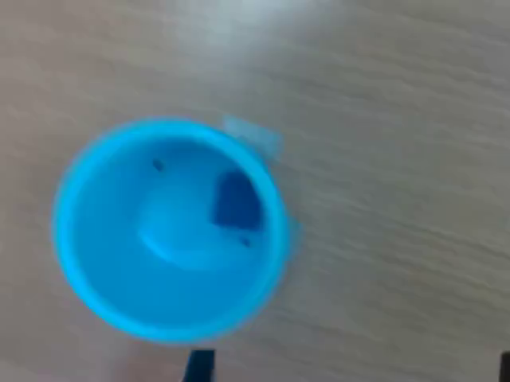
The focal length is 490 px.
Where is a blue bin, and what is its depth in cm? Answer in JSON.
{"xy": [172, 224], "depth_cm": 28.0}
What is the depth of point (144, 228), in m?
0.280
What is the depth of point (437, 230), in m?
0.267
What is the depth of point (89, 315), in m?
0.301
